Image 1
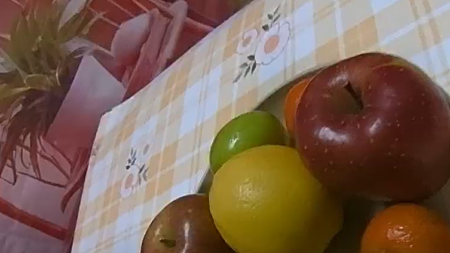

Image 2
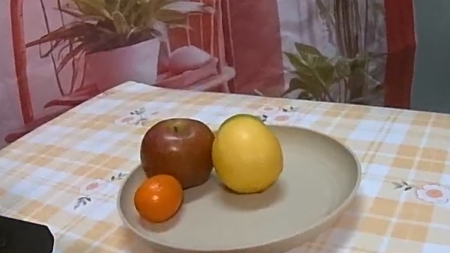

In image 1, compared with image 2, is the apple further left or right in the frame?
right
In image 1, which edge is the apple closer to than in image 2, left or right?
right
